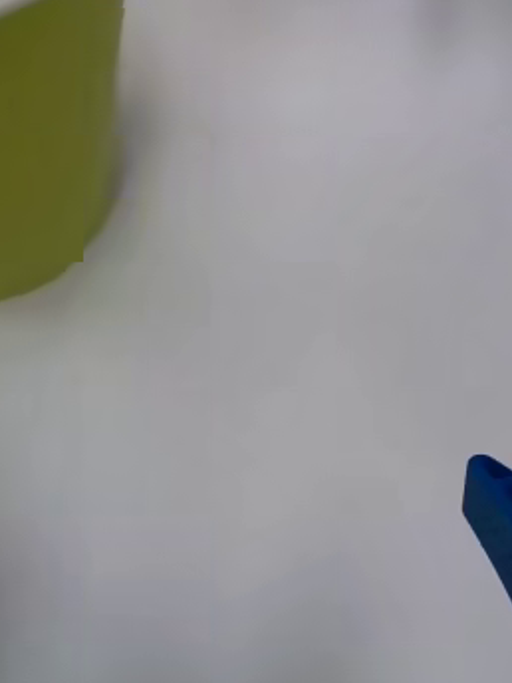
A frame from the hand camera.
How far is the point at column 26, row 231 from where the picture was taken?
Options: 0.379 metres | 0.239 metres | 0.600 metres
0.379 metres
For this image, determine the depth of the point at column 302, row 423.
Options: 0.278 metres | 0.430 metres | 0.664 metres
0.430 metres
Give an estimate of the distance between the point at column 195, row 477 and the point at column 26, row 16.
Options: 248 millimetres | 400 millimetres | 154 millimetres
248 millimetres
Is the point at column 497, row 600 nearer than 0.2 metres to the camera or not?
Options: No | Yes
No
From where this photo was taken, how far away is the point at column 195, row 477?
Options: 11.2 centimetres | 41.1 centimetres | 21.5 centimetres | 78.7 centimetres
41.1 centimetres
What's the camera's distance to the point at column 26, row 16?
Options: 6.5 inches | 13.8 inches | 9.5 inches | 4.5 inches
9.5 inches
